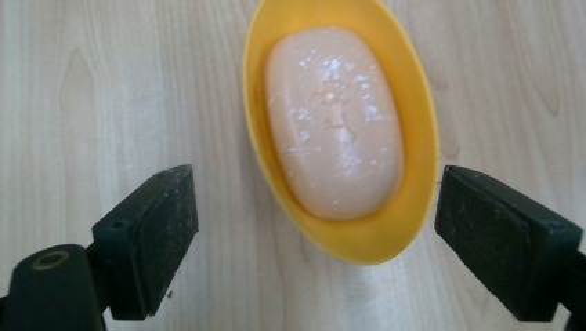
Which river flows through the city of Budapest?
The Danube
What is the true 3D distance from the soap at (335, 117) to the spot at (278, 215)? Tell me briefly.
3 inches
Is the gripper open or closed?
Open
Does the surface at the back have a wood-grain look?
Yes
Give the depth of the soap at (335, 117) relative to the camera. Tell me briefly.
Approximately 5 inches.
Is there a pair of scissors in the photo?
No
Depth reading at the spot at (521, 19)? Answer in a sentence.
I'd estimate 7 inches.
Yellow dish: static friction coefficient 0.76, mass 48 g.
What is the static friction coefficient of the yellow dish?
The yellow dish's static friction coefficient is 0.76.
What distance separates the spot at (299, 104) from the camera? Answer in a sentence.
Its depth is about 5 inches.
